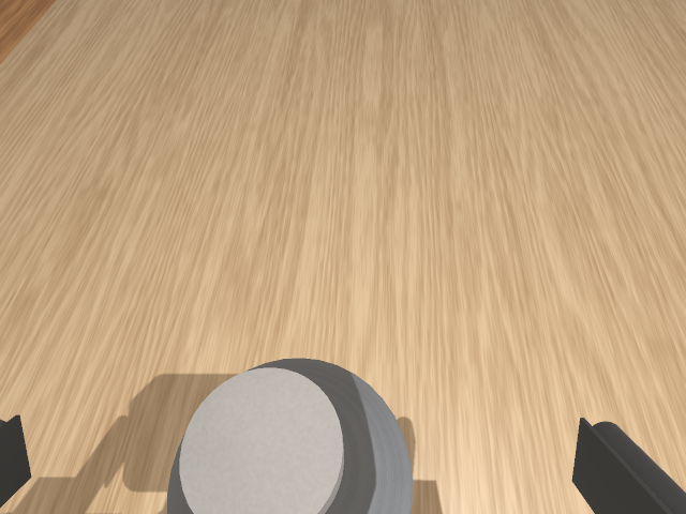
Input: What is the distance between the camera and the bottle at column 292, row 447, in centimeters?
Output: 8
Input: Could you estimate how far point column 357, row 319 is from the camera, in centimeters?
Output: 24
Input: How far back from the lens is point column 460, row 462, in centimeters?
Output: 20
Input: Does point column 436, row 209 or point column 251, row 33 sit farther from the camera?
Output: point column 251, row 33
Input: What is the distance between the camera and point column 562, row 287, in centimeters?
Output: 25
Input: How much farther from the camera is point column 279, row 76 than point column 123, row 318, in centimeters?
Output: 13
